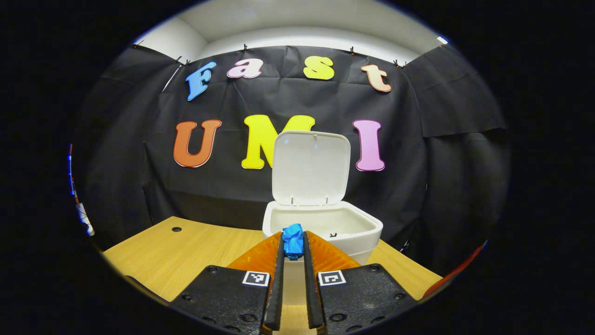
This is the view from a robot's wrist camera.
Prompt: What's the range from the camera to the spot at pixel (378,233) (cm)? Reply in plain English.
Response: From where the picture was taken, the spot at pixel (378,233) is about 17.2 cm away.

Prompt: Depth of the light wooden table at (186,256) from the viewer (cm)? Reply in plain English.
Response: The depth of the light wooden table at (186,256) is 30.6 cm.

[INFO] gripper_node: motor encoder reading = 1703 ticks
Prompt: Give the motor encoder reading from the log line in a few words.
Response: 1703 ticks

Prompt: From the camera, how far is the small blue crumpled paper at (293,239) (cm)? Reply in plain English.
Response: The camera sees the small blue crumpled paper at (293,239) at a depth of 12.5 cm.

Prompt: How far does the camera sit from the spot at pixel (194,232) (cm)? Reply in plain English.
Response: The scene depth at the spot at pixel (194,232) is 47.3 cm.

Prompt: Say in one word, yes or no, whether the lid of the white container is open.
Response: Yes

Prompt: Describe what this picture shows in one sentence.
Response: A gripper holds a small blue object in front of an open white container on a wooden table, with colourful letters spelling "Fast UMI" on a black curtain behind.

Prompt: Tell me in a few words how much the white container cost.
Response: Can't tell from the photo.

